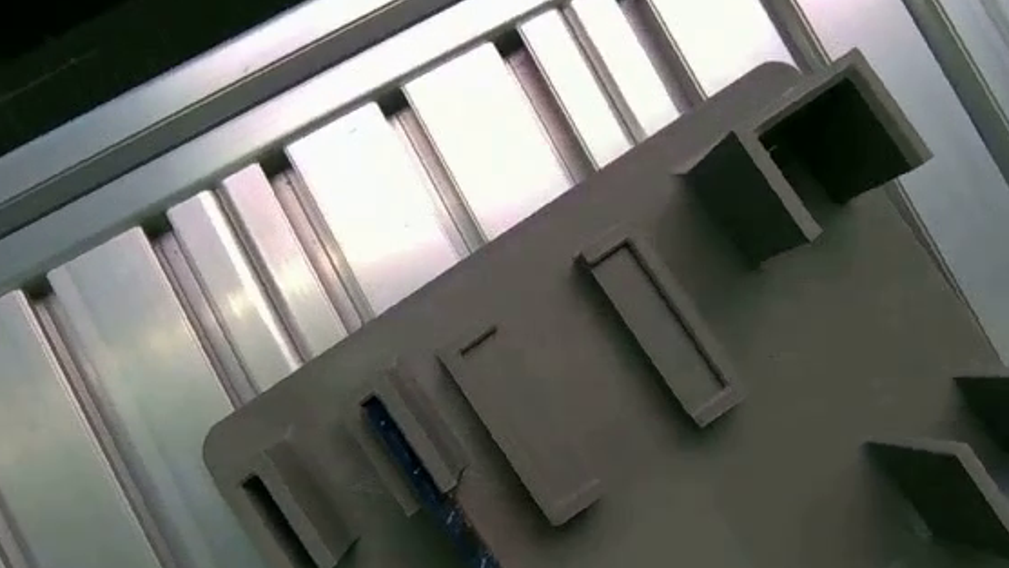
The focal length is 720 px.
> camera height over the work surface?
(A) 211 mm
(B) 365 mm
A
